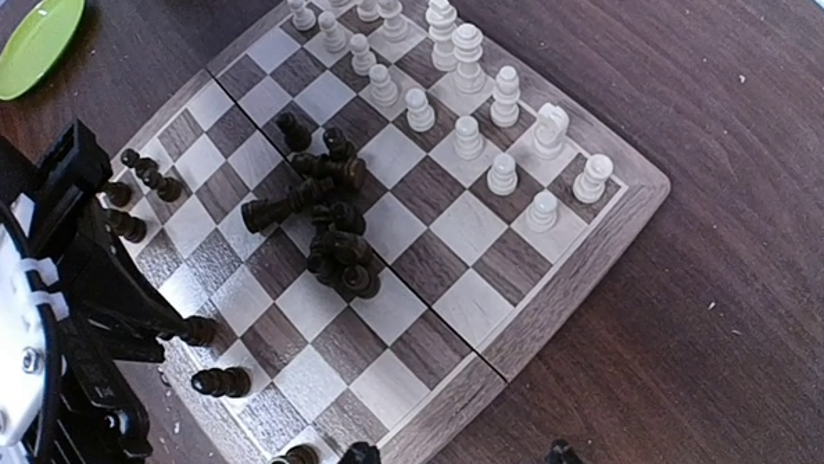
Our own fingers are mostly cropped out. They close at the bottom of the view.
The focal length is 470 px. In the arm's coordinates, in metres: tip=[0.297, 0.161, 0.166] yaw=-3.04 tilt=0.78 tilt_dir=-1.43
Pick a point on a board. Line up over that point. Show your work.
Board: at (393, 370)
Going straight down, the gripper lands at: (470, 420)
Offset right in the image: about -0.038 m
Offset up in the image: about 0.026 m
Image right, in the arm's axes = (cos(yaw), sin(yaw)) = (cos(-3.04), sin(-3.04)) = (-0.995, -0.101)
Image up, in the arm's axes = (-sin(yaw), cos(yaw)) = (0.101, -0.995)
Move = offset right * image right + offset up * image up = -0.038 * (-0.995, -0.101) + 0.026 * (0.101, -0.995) = (0.040, -0.022) m
Target = tip + move = (0.297, 0.161) + (0.040, -0.022) = (0.337, 0.139) m
Length of the move = sqrt(0.040^2 + (-0.022)^2) = 0.046 m
Lined up before moving (within 0.02 m)? 0.046 >= 0.02, so no
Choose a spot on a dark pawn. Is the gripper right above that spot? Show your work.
Dark pawn: at (232, 381)
Going straight down, the gripper lands at: (470, 420)
Offset right in the image: about -0.118 m
Offset up in the image: about 0.015 m
Image right, in the arm's axes = (cos(yaw), sin(yaw)) = (cos(-3.04), sin(-3.04)) = (-0.995, -0.101)
Image up, in the arm's axes = (-sin(yaw), cos(yaw)) = (0.101, -0.995)
Move = offset right * image right + offset up * image up = -0.118 * (-0.995, -0.101) + 0.015 * (0.101, -0.995) = (0.119, -0.003) m
Target = tip + move = (0.297, 0.161) + (0.119, -0.003) = (0.416, 0.158) m
Length of the move = sqrt(0.119^2 + (-0.003)^2) = 0.119 m
Lined up (within 0.02 m)? 0.119 >= 0.02, so no
